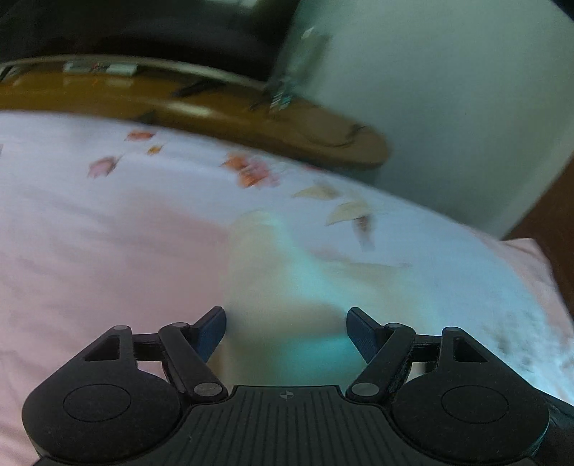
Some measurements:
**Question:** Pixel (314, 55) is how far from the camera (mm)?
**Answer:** 691 millimetres

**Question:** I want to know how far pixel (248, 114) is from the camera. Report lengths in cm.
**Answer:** 61.4 centimetres

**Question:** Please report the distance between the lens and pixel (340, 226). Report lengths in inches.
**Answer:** 11.9 inches

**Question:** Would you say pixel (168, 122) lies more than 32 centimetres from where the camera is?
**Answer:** yes

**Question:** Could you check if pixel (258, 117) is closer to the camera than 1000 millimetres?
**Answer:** yes

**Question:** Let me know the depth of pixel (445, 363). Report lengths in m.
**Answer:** 0.066 metres

